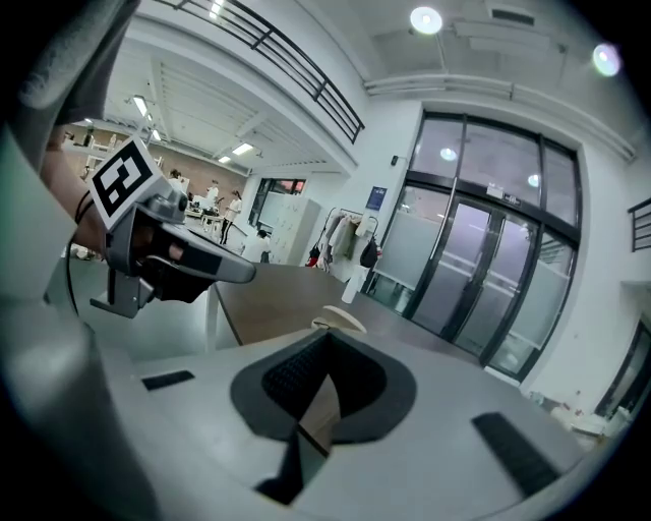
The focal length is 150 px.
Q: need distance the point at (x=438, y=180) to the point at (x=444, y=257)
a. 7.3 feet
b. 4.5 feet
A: b. 4.5 feet
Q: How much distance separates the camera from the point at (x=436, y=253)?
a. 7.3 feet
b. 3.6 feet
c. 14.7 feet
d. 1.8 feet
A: a. 7.3 feet
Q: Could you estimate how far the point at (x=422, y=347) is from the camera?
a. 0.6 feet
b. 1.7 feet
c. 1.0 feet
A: b. 1.7 feet
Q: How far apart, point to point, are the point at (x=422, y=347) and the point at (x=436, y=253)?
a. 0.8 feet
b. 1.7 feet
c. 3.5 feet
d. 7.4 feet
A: d. 7.4 feet
